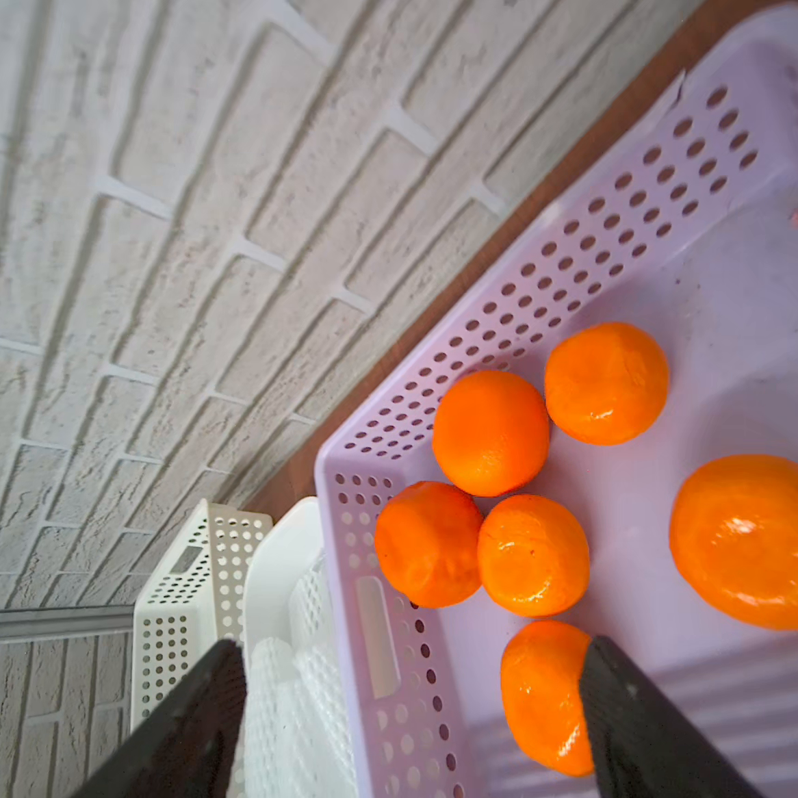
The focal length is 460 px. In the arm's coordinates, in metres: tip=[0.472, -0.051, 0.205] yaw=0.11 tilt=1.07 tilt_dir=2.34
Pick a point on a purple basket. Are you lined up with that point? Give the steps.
Purple basket: at (561, 248)
Going straight down, the gripper lands at: (714, 608)
Offset right in the picture ≈ -0.028 m
Offset up in the picture ≈ 0.168 m
Picture right, in the arm's axes = (cos(yaw), sin(yaw)) = (cos(0.11), sin(0.11)) = (0.994, 0.110)
Picture up, in the arm's axes = (-sin(yaw), cos(yaw)) = (-0.110, 0.994)
Move = offset right × picture right + offset up × picture up = -0.028 × (0.994, 0.110) + 0.168 × (-0.110, 0.994) = (-0.046, 0.164) m
Target = tip + move = (0.472, -0.051) + (-0.046, 0.164) = (0.426, 0.113) m
Length of the move = √((-0.046)² + 0.164²) = 0.170 m
Lined up (within 0.02 m)? 0.170 ≥ 0.02, so no
